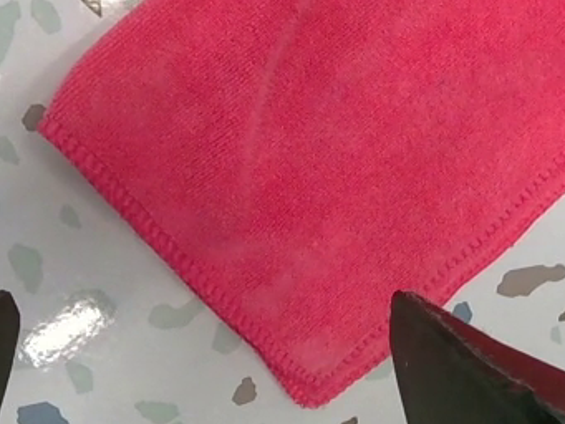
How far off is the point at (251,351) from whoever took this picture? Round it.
Around 9 inches.
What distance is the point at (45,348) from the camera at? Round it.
Around 8 inches.
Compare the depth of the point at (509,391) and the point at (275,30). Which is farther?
The point at (275,30).
